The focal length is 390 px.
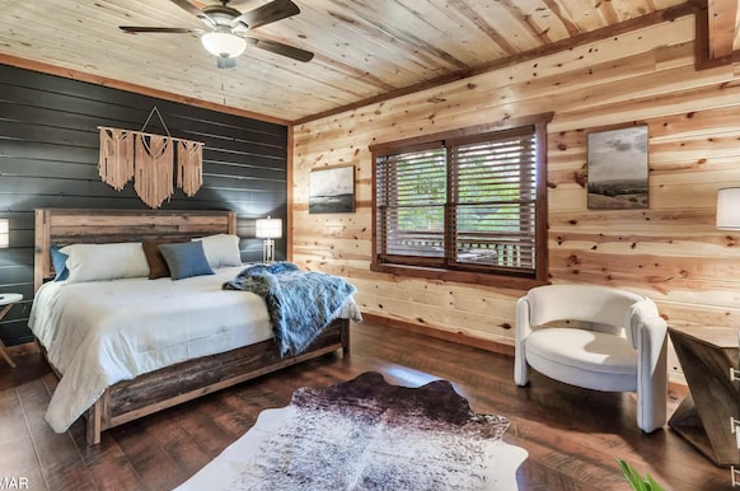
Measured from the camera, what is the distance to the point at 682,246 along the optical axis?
2614 millimetres

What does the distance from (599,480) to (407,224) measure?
2951 millimetres

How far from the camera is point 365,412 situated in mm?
2479

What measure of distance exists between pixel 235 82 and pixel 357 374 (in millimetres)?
3188

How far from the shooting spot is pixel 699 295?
2.56 metres

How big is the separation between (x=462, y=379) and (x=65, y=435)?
100 inches

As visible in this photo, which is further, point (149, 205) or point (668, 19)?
point (149, 205)

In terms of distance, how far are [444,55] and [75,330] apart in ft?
11.2

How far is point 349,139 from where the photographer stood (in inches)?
192

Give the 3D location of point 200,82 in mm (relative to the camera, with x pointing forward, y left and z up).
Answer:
(4075, 1777, 1717)

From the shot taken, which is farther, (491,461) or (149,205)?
(149,205)

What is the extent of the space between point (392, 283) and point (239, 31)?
2.88 meters

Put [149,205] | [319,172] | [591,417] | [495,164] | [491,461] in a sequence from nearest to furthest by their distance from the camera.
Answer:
1. [491,461]
2. [591,417]
3. [495,164]
4. [149,205]
5. [319,172]

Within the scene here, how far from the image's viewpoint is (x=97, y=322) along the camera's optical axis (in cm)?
224

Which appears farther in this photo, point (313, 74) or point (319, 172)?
point (319, 172)

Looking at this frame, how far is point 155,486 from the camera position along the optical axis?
184cm

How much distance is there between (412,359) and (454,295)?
0.84m

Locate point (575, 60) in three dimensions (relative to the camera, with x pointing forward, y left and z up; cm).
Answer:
(305, -166, 149)

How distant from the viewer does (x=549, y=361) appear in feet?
8.23

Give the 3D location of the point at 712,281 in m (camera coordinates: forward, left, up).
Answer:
(2.51, -2.26, -0.24)

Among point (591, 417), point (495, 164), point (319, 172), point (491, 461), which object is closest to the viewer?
point (491, 461)

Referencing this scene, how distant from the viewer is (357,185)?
15.7 ft

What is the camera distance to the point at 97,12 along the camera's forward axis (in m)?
2.73
